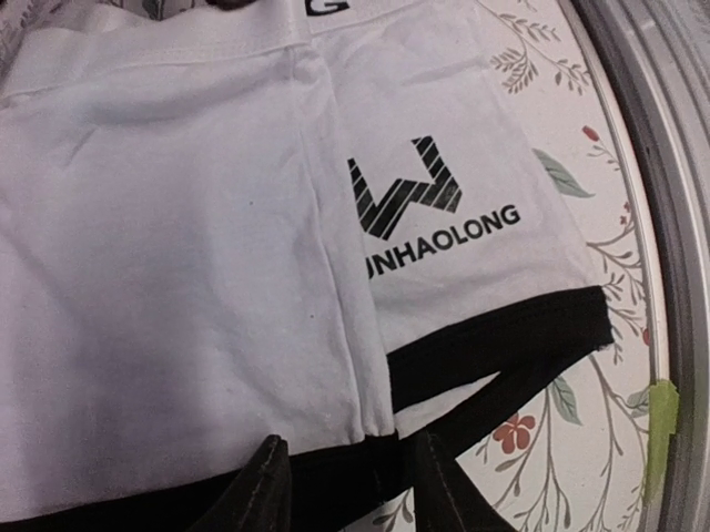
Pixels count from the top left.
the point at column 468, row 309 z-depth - 0.112 meters.
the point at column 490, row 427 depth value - 0.110 meters.
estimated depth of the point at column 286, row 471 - 0.089 meters.
